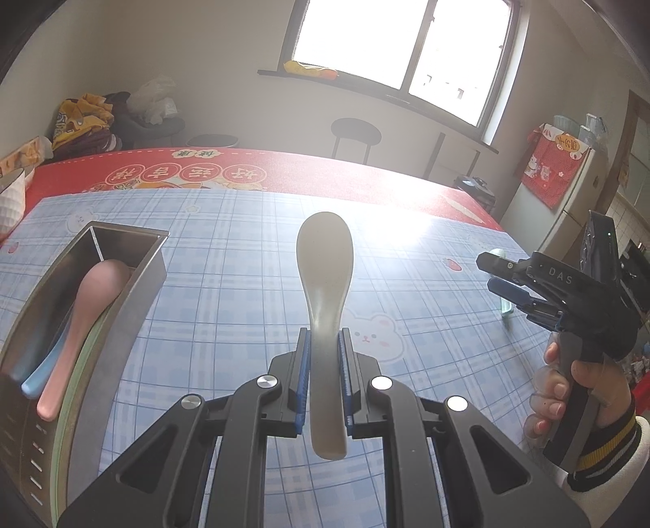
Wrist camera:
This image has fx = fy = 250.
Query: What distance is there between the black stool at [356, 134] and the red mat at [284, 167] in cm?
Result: 82.0
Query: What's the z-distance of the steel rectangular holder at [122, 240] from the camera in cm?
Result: 15.8
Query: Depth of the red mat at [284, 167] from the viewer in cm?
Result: 41.6
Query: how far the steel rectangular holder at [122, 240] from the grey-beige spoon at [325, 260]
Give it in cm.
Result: 16.9
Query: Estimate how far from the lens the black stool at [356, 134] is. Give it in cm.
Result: 105.8
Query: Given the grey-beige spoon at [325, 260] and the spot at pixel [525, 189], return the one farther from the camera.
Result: spot at pixel [525, 189]
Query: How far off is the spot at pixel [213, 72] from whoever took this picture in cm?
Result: 77.4
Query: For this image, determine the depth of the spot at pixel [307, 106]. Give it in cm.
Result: 99.4
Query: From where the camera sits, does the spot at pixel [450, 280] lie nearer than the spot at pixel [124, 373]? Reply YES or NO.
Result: NO
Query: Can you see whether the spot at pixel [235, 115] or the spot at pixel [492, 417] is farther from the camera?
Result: spot at pixel [235, 115]
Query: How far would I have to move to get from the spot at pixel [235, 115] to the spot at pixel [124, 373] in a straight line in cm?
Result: 117.3
